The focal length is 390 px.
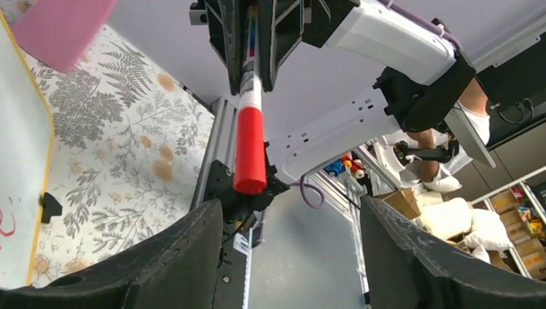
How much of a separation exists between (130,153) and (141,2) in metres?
0.342

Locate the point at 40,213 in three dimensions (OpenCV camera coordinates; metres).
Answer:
(-0.245, 0.063, 0.421)

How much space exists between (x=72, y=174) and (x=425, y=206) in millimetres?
2584

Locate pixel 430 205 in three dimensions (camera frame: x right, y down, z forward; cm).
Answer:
(115.8, 37.3, 273.3)

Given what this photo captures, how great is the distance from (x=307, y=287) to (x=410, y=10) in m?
0.604

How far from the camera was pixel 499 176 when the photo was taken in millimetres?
4002

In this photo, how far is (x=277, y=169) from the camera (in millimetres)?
592

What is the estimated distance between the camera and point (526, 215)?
12.035ft

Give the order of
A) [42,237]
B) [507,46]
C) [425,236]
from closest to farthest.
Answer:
[425,236] < [42,237] < [507,46]

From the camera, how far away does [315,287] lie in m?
0.780

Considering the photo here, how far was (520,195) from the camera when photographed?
3.796 metres

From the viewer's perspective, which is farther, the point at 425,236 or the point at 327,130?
the point at 327,130

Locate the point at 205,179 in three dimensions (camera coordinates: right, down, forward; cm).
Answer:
(-11.9, 4.5, 69.5)

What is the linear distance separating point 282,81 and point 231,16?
27.68 inches

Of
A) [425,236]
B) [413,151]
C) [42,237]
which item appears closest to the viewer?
[425,236]

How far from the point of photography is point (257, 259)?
688 millimetres

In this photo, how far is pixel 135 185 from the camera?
57.2cm

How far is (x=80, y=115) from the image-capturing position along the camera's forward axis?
1.854 feet

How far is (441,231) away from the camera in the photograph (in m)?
2.764

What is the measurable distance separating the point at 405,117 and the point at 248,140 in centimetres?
40.3

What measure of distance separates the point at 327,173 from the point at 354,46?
2.574 ft

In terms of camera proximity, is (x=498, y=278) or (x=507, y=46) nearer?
(x=498, y=278)

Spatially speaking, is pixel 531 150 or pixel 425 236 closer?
pixel 425 236
